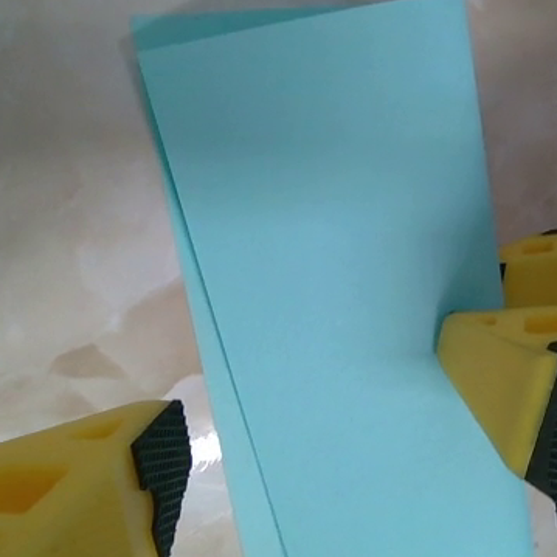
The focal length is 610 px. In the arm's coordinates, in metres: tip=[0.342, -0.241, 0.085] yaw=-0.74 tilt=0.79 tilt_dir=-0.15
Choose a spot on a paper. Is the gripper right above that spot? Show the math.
Paper: pixel (321, 137)
Spot straight below the gripper: (183, 341)
Gap right in the picture ≈ 0.033 m
Gap up in the picture ≈ 0.051 m
Picture right, in the arm's axes = (cos(yaw), sin(yaw)) = (cos(-0.74), sin(-0.74)) = (0.738, -0.674)
Picture up, in the arm's axes = (-sin(yaw), cos(yaw)) = (0.674, 0.738)
Move = gap right · picture right + gap up · picture up = 0.033 · (0.738, -0.674) + 0.051 · (0.674, 0.738) = (0.059, 0.015) m
Goal = tip + move = (0.342, -0.241) + (0.059, 0.015) = (0.401, -0.226) m
Distance to move = √(0.059² + 0.015²) = 0.061 m
Lined up (within 0.02 m)? 0.061 ≥ 0.02, so no
